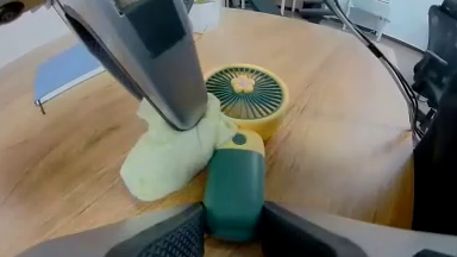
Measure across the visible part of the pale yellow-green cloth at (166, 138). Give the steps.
Physical size ≈ 5.4 cm
Opposite edges: (138, 110), (199, 171)
Apparent size = sqrt((199 - 138)^2 + (171 - 110)^2) = 86 px
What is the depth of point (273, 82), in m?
0.150
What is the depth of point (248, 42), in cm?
35.4
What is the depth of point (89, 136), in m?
0.160
